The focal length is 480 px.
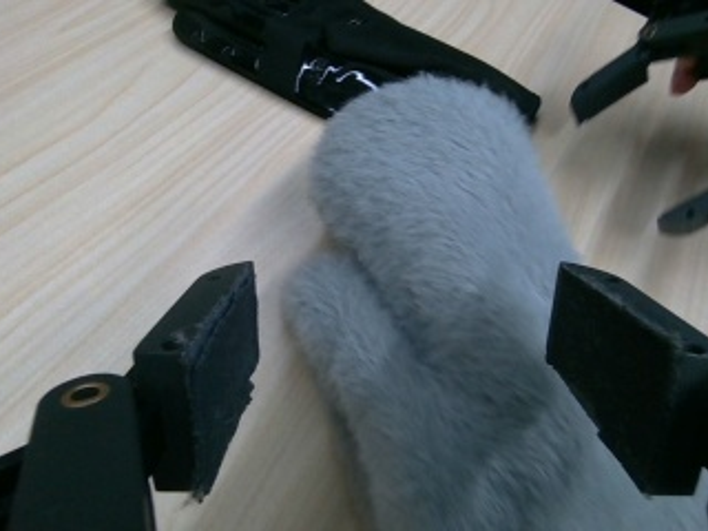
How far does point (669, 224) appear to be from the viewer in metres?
0.20

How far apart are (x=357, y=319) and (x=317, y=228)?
0.06 m

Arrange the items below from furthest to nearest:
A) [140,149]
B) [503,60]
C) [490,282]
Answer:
1. [503,60]
2. [140,149]
3. [490,282]

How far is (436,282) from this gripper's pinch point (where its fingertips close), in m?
0.04

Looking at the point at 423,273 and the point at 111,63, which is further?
the point at 111,63

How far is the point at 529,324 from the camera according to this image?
14.4 cm

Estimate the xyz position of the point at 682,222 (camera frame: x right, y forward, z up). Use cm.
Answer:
(14.0, 20.1, 1.8)

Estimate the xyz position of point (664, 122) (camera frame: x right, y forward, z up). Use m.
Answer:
(0.202, 0.307, 0.093)

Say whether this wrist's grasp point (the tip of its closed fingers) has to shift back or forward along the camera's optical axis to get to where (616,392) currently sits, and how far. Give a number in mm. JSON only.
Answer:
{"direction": "back", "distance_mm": 32}

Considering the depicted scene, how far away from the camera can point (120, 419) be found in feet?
0.20

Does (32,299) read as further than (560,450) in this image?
Yes

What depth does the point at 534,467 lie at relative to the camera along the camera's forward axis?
0.405 ft

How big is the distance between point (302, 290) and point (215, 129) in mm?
101

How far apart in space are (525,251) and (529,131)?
0.14 metres

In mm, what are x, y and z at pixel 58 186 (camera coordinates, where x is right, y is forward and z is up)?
(-122, 200, 33)

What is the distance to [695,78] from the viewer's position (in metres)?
0.23

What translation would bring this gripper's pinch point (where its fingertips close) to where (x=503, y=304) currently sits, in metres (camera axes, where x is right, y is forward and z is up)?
(0.035, 0.035, -0.004)

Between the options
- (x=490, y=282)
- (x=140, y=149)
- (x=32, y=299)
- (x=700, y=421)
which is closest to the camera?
(x=700, y=421)

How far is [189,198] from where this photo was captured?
20.9 centimetres

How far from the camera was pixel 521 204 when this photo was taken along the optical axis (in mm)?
172

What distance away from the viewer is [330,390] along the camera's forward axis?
0.17 meters

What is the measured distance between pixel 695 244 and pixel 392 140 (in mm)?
191

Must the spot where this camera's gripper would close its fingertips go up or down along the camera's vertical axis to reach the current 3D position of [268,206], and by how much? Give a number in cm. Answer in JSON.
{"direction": "up", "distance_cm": 3.4}

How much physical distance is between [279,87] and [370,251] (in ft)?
0.40

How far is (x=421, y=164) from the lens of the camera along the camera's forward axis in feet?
0.57

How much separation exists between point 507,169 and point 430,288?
5.8 cm
